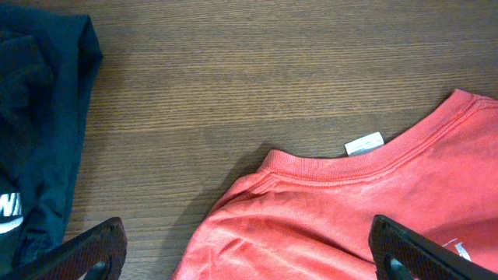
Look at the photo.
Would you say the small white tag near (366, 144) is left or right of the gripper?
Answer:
right
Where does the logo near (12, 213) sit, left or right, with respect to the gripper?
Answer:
left
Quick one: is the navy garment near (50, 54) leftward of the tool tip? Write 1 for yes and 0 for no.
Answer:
1
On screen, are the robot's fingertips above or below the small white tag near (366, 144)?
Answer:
below
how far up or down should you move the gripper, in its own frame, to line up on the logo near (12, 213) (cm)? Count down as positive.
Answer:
4.0
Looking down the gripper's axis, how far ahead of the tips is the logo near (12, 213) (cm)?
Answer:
5.2
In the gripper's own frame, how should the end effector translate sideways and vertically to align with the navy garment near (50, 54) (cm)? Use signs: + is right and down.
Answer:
-12.6, -5.1
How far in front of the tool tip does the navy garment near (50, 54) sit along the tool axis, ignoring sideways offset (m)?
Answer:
0.096
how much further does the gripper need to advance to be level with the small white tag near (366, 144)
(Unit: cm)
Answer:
12.3
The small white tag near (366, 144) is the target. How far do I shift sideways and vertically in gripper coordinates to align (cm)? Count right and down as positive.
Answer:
10.1, 2.7
